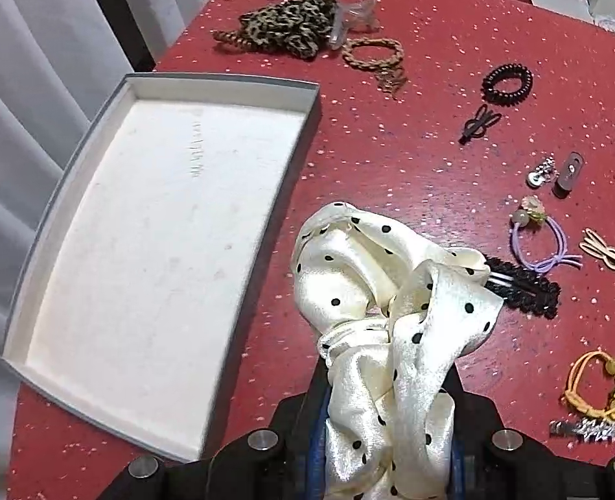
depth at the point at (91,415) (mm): 255
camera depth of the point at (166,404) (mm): 259
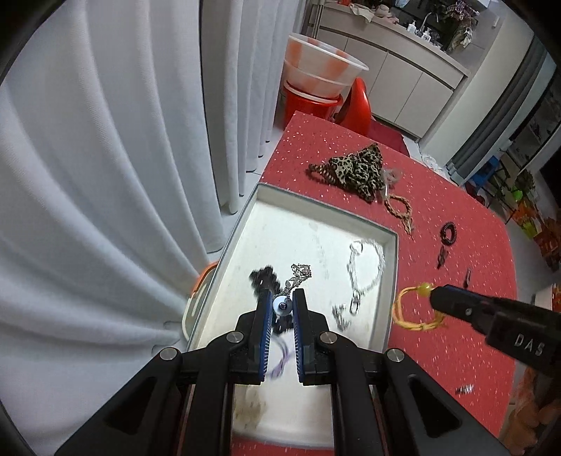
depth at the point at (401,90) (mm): 1119
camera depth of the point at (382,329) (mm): 233
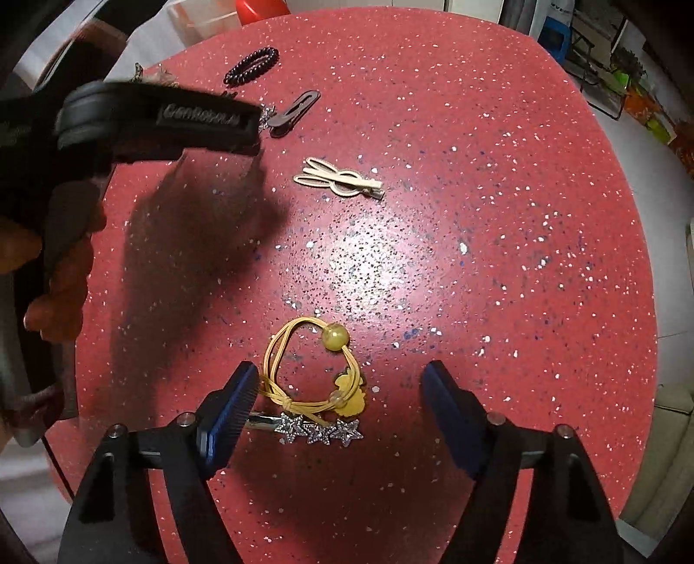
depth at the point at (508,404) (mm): 120
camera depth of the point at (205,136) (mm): 79
